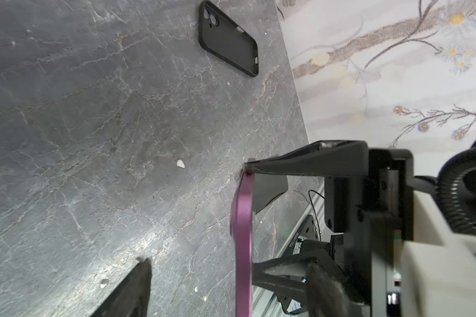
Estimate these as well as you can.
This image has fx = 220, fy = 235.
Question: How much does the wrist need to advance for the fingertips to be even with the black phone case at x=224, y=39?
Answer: Around 34.7 cm

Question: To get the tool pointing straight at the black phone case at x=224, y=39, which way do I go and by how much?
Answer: Left: 0.2 cm; up: 6.9 cm

